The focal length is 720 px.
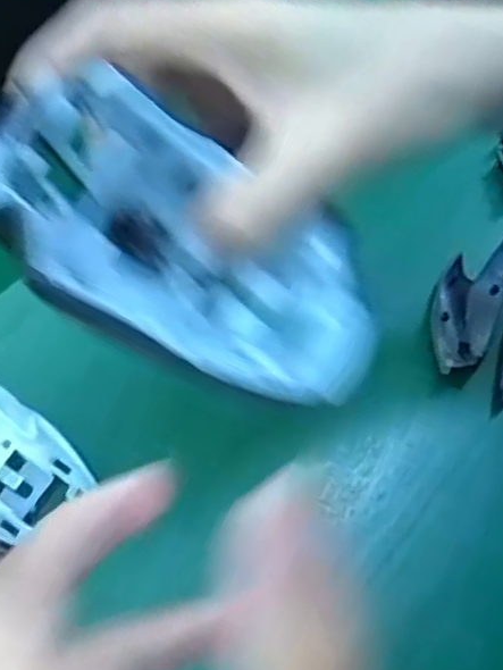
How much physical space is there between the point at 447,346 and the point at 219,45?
0.618ft

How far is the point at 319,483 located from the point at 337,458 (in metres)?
0.015

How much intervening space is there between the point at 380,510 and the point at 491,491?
0.181ft

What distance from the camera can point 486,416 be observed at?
1.139 ft

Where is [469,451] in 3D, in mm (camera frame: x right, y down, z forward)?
(103, 55, 339)

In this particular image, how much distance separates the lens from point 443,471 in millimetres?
334

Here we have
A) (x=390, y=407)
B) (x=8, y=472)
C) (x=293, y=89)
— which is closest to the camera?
(x=293, y=89)

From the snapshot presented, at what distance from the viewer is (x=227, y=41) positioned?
0.204 m

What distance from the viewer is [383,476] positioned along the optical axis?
33.0cm

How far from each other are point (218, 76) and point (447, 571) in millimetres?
233

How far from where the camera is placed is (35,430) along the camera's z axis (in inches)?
12.12

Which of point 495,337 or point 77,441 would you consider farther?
point 495,337

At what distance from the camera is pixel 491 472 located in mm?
337

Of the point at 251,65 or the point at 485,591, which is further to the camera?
the point at 485,591

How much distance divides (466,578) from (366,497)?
0.185 ft

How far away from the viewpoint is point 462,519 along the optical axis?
329 millimetres

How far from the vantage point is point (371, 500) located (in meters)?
0.325

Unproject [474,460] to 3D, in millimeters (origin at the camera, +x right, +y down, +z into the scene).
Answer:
(105, 59, 338)

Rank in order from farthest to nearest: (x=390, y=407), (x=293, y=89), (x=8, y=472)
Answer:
(x=390, y=407) > (x=8, y=472) > (x=293, y=89)

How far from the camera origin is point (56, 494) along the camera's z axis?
31.1 cm

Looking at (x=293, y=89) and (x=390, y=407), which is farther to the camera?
(x=390, y=407)

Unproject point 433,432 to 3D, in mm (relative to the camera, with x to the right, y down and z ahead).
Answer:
(87, 46, 342)
